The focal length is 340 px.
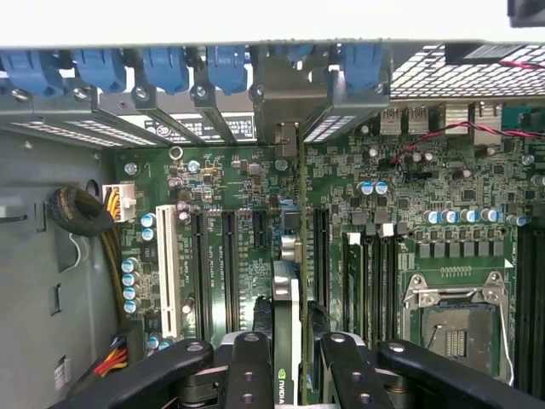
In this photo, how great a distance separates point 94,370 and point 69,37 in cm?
17.6

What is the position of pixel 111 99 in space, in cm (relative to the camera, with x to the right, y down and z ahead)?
(-5.7, -3.9, 11.8)

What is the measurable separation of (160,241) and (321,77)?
0.150 m

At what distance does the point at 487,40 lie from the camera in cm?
7.7

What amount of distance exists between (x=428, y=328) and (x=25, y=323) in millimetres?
239

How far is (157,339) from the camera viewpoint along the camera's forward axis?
225 mm

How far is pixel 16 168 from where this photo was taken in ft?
0.470

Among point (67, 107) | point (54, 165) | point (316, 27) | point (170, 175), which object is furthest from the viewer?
point (170, 175)

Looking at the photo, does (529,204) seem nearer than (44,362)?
No

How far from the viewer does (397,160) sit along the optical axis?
21.0cm

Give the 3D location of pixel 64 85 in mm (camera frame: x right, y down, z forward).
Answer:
(-69, -41, 110)

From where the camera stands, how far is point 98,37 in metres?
0.074

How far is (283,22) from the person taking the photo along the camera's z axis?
74mm

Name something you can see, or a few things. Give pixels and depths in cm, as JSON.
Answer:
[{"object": "gpu", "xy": [287, 298], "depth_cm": 14.0}, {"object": "empty CPU socket", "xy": [451, 319], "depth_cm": 23.4}]

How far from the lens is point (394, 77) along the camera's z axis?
0.493 feet

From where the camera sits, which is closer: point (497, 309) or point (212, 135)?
point (212, 135)

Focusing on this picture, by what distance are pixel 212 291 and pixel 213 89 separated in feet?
0.500

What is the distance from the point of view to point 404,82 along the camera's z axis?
0.160 meters
